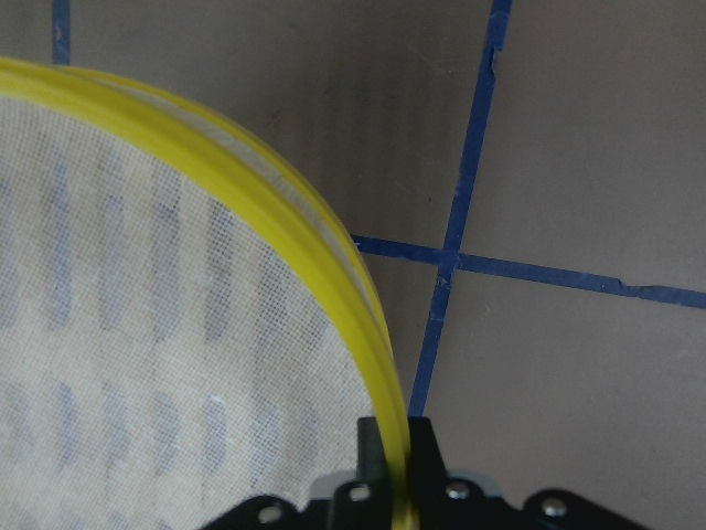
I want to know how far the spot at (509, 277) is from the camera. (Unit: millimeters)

308 mm

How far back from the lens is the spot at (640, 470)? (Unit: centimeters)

33.9 cm

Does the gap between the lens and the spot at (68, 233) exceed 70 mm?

yes

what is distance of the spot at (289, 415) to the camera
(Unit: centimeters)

16.2 cm

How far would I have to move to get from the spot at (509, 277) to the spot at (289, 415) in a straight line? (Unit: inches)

7.4 in

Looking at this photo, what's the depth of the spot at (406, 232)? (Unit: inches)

11.9 in

